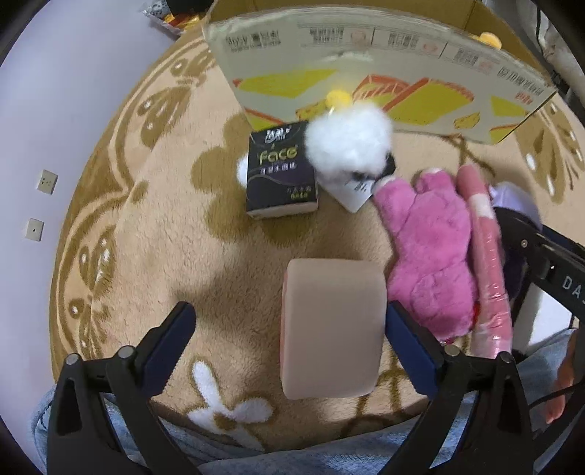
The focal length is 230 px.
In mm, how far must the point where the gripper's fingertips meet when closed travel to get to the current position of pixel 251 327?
41

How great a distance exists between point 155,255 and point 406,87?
221 mm

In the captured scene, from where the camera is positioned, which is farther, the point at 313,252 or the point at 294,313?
the point at 313,252

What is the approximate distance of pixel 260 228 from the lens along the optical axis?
0.518 feet

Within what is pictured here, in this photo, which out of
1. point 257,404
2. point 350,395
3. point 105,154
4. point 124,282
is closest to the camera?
point 350,395

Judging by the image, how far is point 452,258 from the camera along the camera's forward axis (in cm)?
10.6

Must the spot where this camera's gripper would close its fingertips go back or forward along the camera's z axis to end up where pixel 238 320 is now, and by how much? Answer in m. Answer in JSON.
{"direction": "forward", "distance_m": 0.019}

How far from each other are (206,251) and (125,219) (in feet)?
0.325

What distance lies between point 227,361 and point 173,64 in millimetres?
388

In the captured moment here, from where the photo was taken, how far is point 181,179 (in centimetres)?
17.2

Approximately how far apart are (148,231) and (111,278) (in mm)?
67

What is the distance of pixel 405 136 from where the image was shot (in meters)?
0.157

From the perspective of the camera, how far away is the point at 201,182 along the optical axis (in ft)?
0.552

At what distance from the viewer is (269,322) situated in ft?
0.479

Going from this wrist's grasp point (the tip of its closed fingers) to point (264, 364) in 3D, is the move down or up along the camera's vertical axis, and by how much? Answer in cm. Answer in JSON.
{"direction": "down", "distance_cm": 5.5}

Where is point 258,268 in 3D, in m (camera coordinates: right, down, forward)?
(-0.021, 0.020, 0.153)

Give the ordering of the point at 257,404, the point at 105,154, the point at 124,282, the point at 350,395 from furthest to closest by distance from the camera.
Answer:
1. the point at 105,154
2. the point at 124,282
3. the point at 257,404
4. the point at 350,395

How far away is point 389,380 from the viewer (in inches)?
5.18

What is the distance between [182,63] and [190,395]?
0.403 metres

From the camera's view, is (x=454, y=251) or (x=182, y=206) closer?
(x=454, y=251)

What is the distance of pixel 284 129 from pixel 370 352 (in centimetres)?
14.7

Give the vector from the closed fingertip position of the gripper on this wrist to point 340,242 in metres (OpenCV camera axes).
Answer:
(0.035, -0.033, 0.020)

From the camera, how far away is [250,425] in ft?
0.451

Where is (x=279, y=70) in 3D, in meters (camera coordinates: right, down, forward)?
(-0.005, -0.092, 0.098)

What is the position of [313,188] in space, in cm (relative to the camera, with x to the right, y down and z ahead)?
(1.5, -3.0, 13.2)

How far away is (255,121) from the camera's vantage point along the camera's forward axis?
15.1cm
